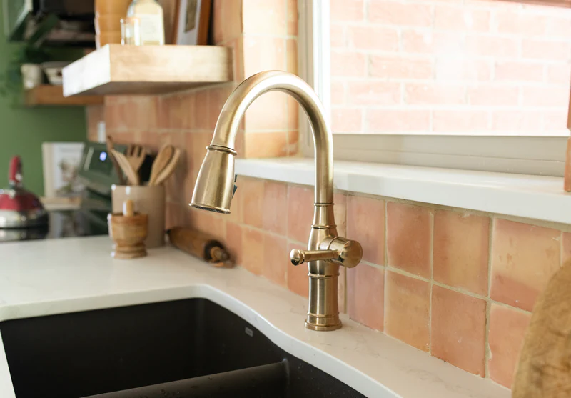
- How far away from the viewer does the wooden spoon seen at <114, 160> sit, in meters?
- About 2.359 m
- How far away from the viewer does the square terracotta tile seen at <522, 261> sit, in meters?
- About 1.383 m
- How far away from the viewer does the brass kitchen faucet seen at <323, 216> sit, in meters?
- About 1.587 m
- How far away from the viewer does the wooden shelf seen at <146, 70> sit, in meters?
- About 1.938 m
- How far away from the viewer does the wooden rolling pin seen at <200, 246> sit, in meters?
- About 2.086 m
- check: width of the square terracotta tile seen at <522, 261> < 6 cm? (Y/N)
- N
